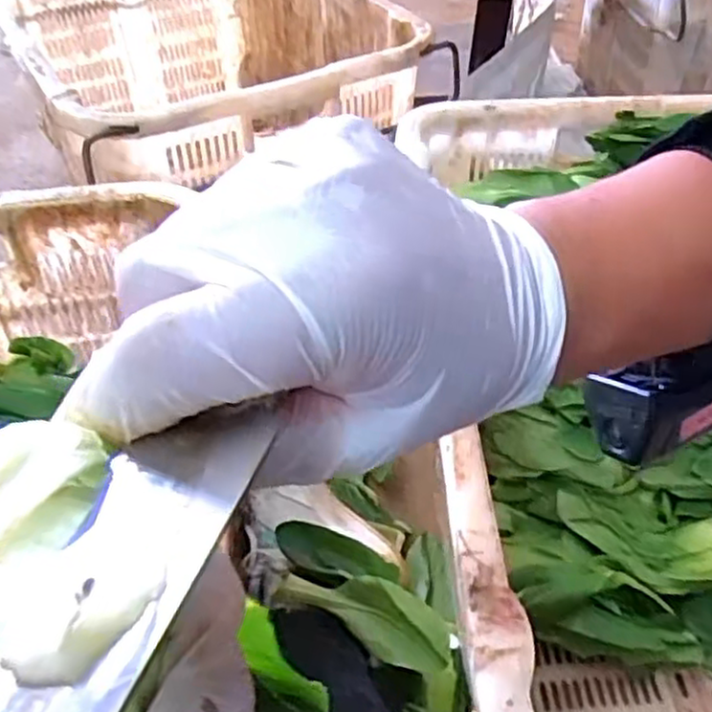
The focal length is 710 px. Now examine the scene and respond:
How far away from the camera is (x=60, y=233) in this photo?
0.631 m

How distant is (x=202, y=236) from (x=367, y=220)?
0.033m

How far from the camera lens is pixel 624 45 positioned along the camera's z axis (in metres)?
1.160

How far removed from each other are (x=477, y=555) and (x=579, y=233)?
244mm

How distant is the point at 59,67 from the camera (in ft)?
4.074

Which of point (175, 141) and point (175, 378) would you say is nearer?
point (175, 378)

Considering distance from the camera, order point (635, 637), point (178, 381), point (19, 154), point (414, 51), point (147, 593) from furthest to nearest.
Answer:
point (19, 154) > point (414, 51) > point (635, 637) > point (178, 381) > point (147, 593)

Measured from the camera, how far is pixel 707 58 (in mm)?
1117

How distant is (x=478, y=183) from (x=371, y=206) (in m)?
0.639

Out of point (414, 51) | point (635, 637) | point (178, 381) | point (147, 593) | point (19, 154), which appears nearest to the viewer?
point (147, 593)

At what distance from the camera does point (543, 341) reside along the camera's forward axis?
177 millimetres

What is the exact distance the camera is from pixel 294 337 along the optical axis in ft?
0.422

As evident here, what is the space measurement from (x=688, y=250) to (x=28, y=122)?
1.513 metres

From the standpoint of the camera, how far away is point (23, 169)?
1274 millimetres

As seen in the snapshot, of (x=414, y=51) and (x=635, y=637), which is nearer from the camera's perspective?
(x=635, y=637)

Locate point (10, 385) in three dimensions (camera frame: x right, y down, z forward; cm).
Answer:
(-30.4, 2.5, 64.8)

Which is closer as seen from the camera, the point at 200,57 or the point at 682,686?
the point at 682,686

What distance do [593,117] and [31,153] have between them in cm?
100.8

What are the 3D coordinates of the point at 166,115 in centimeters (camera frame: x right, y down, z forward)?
(-19.6, -25.0, 73.6)

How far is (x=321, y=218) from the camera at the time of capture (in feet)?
0.458

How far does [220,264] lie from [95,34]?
4.285 feet

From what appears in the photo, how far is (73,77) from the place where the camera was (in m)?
1.254

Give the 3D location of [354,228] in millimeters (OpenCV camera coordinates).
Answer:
(0, -25, 139)
